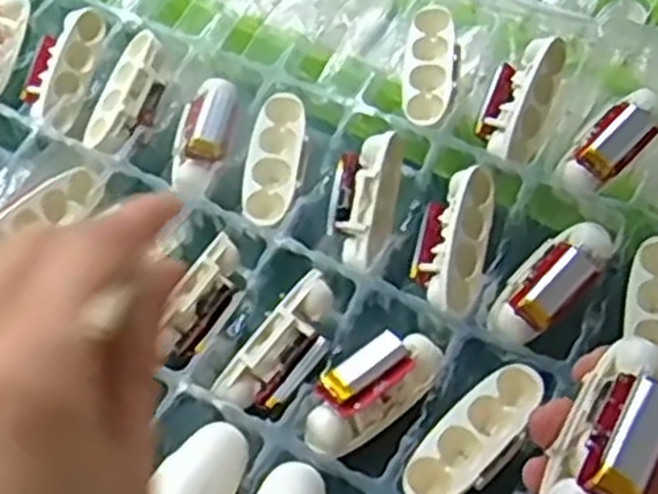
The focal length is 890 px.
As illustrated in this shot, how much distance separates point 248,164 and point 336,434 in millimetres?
126

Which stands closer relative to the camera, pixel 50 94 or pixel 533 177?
pixel 533 177

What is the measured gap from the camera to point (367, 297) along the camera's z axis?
1.201 feet

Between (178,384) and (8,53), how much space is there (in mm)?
215

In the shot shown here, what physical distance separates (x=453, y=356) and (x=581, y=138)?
11.4cm

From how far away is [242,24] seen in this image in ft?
1.551

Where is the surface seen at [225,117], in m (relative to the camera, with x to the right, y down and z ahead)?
(-0.048, -0.061, 0.414)

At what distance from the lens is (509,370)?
1.142 feet

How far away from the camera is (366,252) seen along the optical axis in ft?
1.253

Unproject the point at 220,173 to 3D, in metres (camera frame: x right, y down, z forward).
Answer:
(-0.049, -0.034, 0.403)

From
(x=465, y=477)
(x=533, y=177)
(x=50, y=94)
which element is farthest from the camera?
(x=50, y=94)

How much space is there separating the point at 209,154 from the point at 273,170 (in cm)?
3.0

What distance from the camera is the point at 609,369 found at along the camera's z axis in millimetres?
267

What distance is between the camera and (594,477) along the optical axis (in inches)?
9.51

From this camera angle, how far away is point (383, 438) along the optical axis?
358mm

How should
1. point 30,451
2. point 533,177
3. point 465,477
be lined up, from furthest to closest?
point 533,177 > point 465,477 > point 30,451

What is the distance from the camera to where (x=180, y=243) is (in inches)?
15.62

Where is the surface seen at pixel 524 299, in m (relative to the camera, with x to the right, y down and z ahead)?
(0.078, 0.021, 0.354)

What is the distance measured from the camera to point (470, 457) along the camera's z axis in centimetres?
33.4

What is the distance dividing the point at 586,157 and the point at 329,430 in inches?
6.04

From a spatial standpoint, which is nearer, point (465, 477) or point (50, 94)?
point (465, 477)

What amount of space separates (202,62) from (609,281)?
0.219 metres
